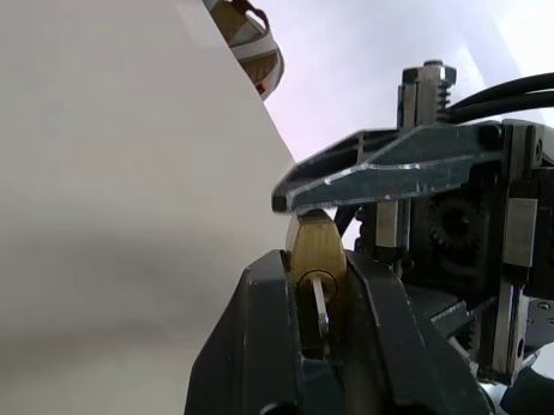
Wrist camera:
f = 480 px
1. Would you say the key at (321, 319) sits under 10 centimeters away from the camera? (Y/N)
Y
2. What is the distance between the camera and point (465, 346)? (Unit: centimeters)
14.1 centimeters
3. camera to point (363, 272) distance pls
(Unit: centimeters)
8.5 centimeters
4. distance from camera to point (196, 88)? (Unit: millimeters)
493 millimeters
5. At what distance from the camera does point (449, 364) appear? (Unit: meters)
0.065 meters
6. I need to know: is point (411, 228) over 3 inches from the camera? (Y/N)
Y
